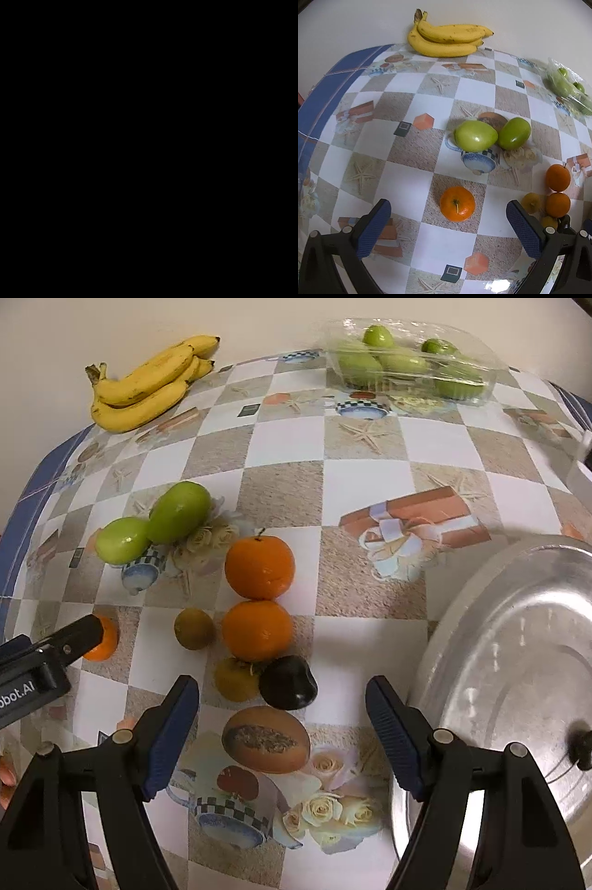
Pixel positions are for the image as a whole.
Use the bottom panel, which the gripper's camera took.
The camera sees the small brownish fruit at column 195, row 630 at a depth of 0.159 m.
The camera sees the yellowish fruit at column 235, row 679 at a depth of 0.143 m.
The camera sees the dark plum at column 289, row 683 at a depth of 0.135 m.
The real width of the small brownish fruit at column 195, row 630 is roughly 0.025 m.
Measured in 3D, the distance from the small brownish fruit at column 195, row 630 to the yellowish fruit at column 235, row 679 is 0.040 m.
